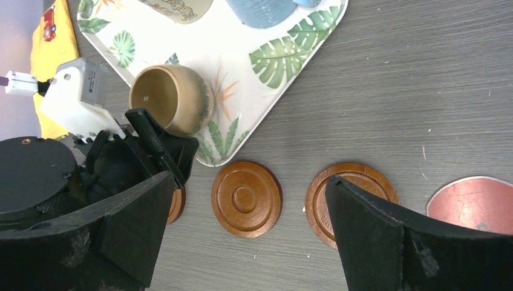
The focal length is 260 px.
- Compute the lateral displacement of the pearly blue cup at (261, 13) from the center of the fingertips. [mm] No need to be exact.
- Right by 14 mm
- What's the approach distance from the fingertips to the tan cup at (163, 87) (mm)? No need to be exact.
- Roughly 209 mm
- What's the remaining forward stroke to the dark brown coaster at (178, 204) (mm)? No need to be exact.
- Roughly 120 mm
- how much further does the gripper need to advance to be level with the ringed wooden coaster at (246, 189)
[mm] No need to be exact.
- Roughly 114 mm
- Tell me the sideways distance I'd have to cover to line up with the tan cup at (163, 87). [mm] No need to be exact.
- Left by 119 mm
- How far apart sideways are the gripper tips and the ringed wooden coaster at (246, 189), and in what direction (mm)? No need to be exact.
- Left by 6 mm
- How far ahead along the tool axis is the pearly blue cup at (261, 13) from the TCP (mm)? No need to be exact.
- Roughly 265 mm
